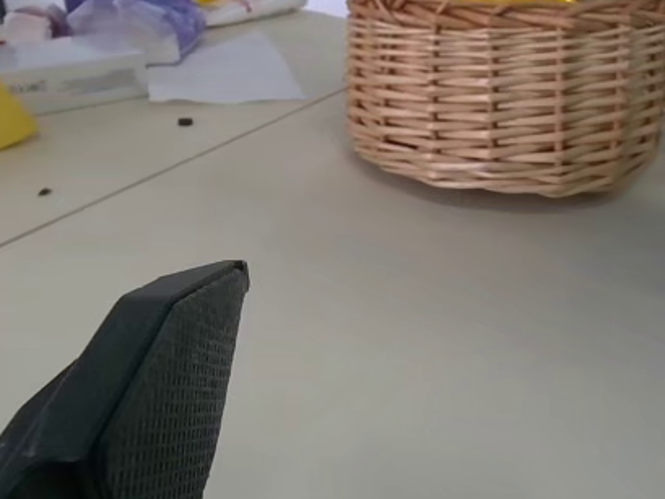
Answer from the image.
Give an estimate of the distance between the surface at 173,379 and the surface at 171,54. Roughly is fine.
537 mm.
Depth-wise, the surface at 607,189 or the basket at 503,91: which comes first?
The basket at 503,91.
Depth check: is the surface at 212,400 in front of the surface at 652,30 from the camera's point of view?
Yes.
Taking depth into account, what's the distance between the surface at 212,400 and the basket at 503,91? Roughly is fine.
269 mm.
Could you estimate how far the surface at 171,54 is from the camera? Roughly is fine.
568 mm.
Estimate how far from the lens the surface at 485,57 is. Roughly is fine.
313 mm.
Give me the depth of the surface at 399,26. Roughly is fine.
332 mm.
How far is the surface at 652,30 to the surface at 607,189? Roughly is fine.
95 mm.
